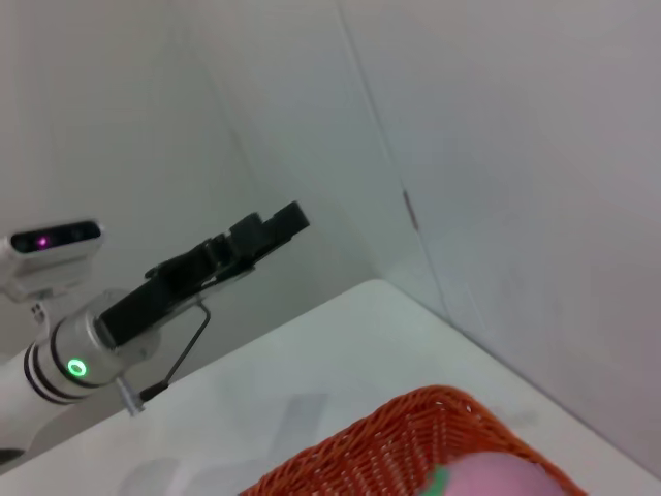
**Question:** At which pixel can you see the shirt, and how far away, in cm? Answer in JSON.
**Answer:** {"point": null, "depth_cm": null}

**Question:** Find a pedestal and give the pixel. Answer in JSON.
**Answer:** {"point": null}

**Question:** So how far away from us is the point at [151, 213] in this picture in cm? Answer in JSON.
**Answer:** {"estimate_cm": 102.7}

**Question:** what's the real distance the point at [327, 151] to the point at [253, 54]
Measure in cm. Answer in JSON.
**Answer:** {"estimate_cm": 17.3}

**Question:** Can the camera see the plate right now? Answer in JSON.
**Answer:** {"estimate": false}

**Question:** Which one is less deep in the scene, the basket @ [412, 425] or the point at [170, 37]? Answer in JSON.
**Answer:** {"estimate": "basket @ [412, 425]"}

